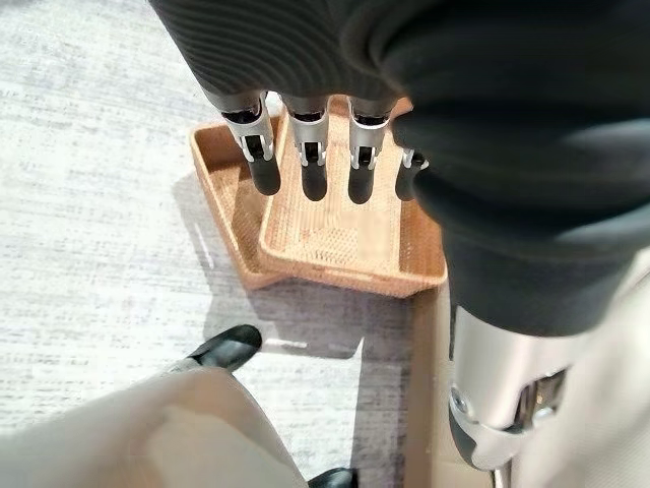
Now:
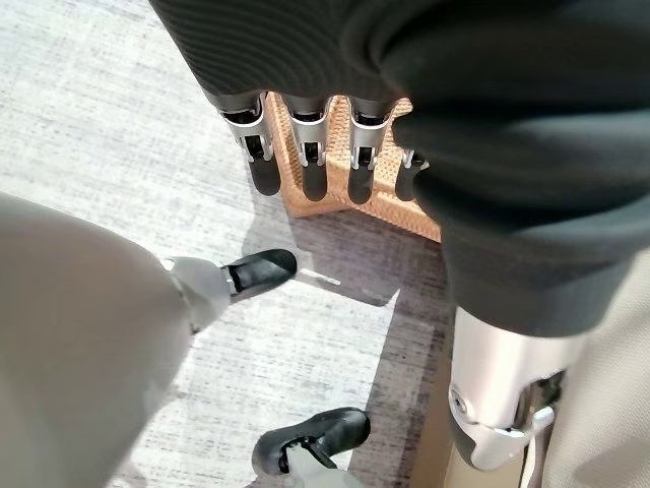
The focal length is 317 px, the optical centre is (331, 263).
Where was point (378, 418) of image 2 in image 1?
[363, 472]
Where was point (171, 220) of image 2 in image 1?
[126, 320]
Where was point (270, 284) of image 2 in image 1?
[238, 362]
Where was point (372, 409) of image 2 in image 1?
[356, 464]
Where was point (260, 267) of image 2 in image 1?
[225, 350]
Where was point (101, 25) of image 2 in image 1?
[27, 139]
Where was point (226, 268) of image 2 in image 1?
[192, 359]
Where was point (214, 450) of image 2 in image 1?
out of view
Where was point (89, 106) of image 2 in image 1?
[25, 221]
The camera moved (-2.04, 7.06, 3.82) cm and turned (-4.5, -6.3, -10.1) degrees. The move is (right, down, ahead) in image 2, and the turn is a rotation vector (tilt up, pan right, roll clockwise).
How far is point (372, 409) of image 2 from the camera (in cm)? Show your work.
In image 1: (356, 464)
Lens distortion: small
Without the rotation = (356, 464) rotated by (4.5, 6.3, 10.1) degrees = (357, 436)
Shift in y = 436 - 409 = 27 px
Pixels from centre = 436 - 263 = 173 px
Depth = (focal length * move down - pixels from centre * move ahead) / shift = (317 * 7.06 - 173 * 3.82) / 27 = (2238.02 - 660.86) / 27 = 1577.16 / 27 = 58.4 cm
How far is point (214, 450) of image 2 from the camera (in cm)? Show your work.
In image 1: out of view, so can't triangulate
Depth by eye ≈ 53.7 cm
